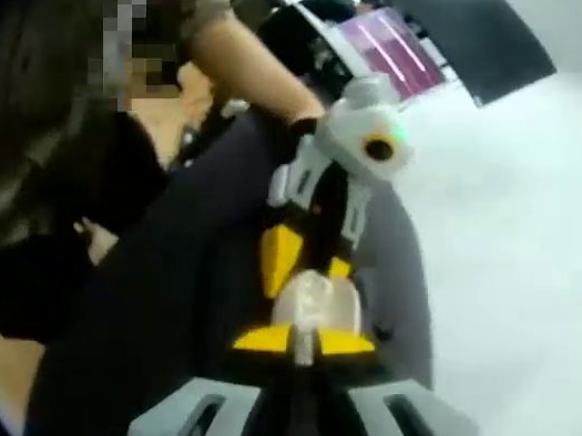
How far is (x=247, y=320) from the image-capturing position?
14.1 centimetres

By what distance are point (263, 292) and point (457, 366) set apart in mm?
618

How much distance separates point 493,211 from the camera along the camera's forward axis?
1.963 feet

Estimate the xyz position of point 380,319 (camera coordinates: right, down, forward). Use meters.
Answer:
(0.125, 0.144, 0.292)

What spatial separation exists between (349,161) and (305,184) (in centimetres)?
4.4

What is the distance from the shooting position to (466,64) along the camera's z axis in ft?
1.36

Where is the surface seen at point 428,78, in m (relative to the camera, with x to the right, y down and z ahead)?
(0.421, -0.441, 0.544)

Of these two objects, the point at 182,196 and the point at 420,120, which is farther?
the point at 420,120

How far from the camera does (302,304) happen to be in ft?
0.44

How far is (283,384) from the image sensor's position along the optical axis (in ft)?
0.20

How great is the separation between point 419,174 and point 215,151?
3.667ft

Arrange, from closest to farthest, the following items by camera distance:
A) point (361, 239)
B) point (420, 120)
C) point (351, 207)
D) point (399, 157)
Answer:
1. point (399, 157)
2. point (351, 207)
3. point (361, 239)
4. point (420, 120)

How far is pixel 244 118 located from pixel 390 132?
15.6cm

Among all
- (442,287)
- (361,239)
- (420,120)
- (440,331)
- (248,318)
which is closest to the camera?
(248,318)

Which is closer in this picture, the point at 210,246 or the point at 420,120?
the point at 210,246

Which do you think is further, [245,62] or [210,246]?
[245,62]

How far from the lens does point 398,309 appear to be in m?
0.36

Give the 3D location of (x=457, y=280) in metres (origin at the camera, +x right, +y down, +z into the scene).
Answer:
(0.516, 0.197, 0.581)

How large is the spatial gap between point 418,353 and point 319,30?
0.78 meters

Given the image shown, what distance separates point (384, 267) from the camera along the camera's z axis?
378 mm

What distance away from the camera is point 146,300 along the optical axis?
9.9 cm

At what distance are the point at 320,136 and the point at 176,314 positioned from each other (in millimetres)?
164

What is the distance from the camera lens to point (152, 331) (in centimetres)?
9.4
